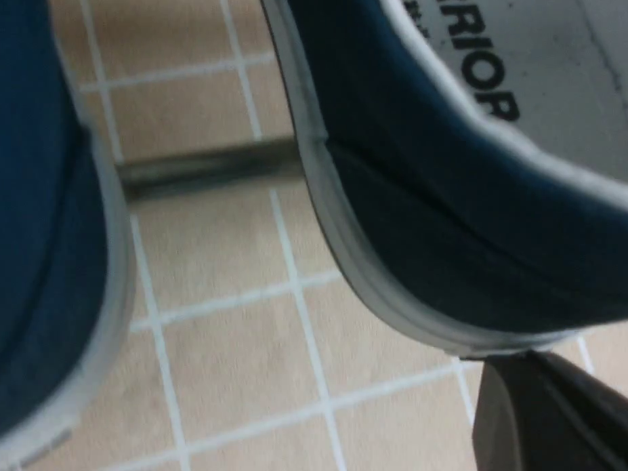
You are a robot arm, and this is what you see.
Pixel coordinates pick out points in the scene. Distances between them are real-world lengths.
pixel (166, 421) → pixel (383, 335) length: 8 cm
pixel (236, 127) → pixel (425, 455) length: 13 cm
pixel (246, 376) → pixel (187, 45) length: 12 cm
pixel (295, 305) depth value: 21 cm
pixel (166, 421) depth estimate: 19 cm
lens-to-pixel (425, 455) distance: 21 cm
